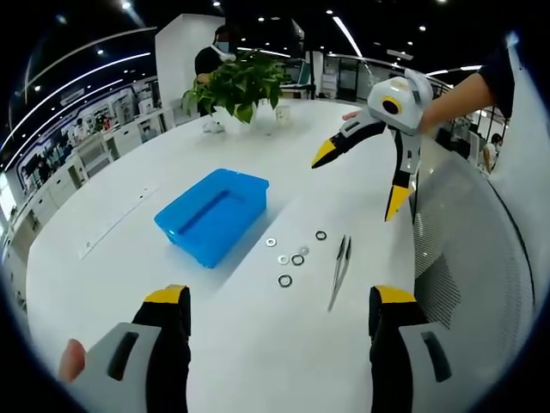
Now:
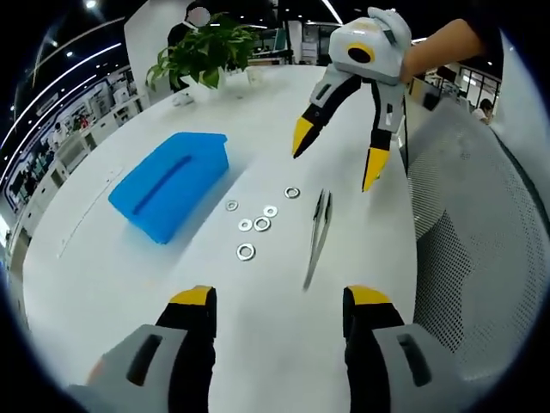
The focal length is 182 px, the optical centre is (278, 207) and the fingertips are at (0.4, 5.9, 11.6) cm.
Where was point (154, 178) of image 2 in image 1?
[197, 207]
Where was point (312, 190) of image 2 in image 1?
[336, 235]
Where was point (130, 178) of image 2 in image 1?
[176, 204]
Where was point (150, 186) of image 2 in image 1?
[193, 213]
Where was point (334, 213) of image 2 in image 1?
[353, 254]
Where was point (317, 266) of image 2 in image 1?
[338, 294]
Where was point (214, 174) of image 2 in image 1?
[255, 213]
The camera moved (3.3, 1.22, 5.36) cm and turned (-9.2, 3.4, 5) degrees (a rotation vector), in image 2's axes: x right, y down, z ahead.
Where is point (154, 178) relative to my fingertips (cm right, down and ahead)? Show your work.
Match in image 1: (197, 207)
Lens distortion: too large to triangulate
Estimated depth ≈ 24.5 cm
Right of the camera ≈ -20.4 cm
Down from the camera ≈ -4.8 cm
From the fingertips = (right, down, depth) − fingertips = (-20.4, -4.8, 24.5) − (0.4, 5.9, 11.6) = (-20.8, -10.7, 12.9) cm
Would the fingertips close on that exact spot? no
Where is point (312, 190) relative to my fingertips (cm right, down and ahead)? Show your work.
Match in image 1: (336, 235)
Lens distortion: too large to triangulate
Estimated depth ≈ 22.8 cm
Right of the camera = (x − centre x) × depth / focal length = (312 − 278) × 22.8 / 182 = 4.3 cm
Down from the camera = (y − centre y) × depth / focal length = (190 − 207) × 22.8 / 182 = -2.1 cm
From the fingertips = (right, down, depth) − fingertips = (4.3, -2.1, 22.8) − (0.4, 5.9, 11.6) = (3.9, -8.0, 11.2) cm
Would the fingertips close on that exact spot? no
